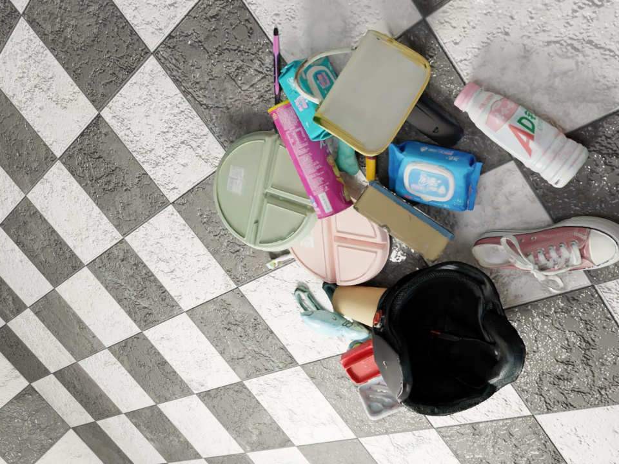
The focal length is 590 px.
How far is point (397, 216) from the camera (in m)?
0.97
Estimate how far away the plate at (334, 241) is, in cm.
113.9
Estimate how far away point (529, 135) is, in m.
0.81
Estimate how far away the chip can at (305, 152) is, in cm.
102.7
